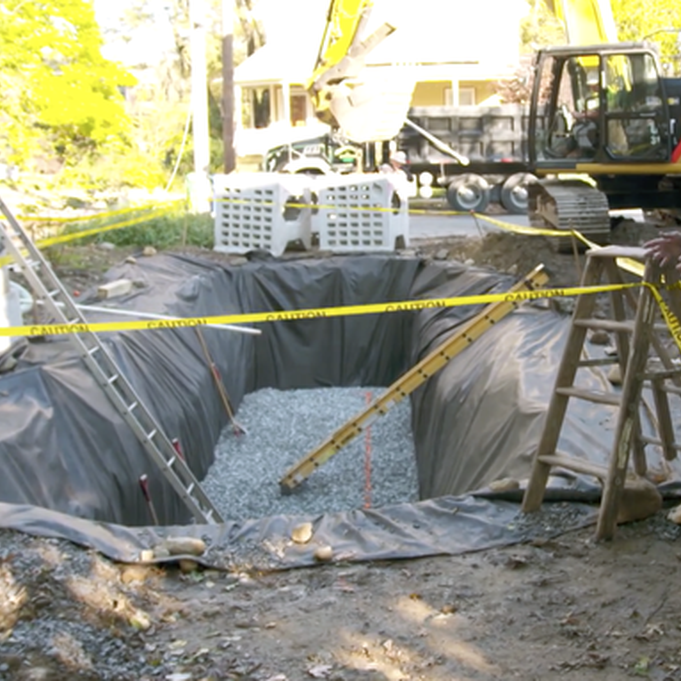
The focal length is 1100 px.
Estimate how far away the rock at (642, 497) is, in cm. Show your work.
Opposite edges: (634, 475), (634, 521)
Physical size ≈ 19.7 cm
Size in the image = 521 - 475 = 46 px
Depth = focal length * physical size / size in the image = 1100 * 19.7 / 46 = 471.1 cm
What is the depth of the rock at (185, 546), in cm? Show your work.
Opposite edges: (164, 545), (206, 547)
Physical size ≈ 17.3 cm
Size in the image = sqrt((206 - 164)^2 + (547 - 545)^2) = 42 px
Depth = focal length * physical size / size in the image = 1100 * 17.3 / 42 = 453.1 cm
